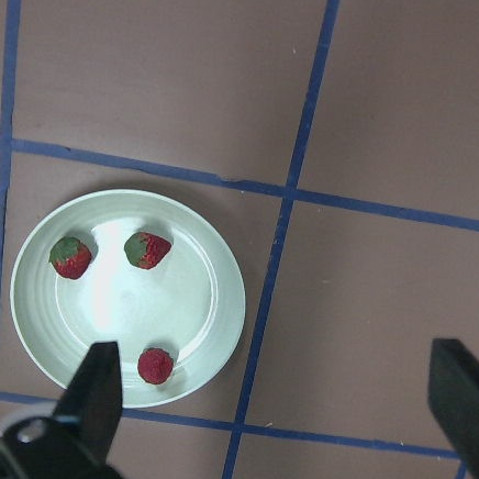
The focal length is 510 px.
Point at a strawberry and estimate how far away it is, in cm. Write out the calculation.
Pixel: (70, 256)
Opposite edges: (56, 243), (83, 271)
Size in the image = sqrt((83 - 56)^2 + (271 - 243)^2) = 39 px
Actual size ≈ 3.2 cm
Depth = focal length * actual size / size in the image = 510 * 3.2 / 39 = 41.8 cm
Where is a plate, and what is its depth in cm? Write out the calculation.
Pixel: (182, 305)
Opposite edges: (17, 261), (241, 332)
Size in the image = sqrt((241 - 17)^2 + (332 - 261)^2) = 235 px
Actual size ≈ 19.6 cm
Depth = focal length * actual size / size in the image = 510 * 19.6 / 235 = 42.5 cm
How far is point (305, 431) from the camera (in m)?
0.506
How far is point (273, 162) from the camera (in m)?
0.431
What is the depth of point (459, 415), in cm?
12.4
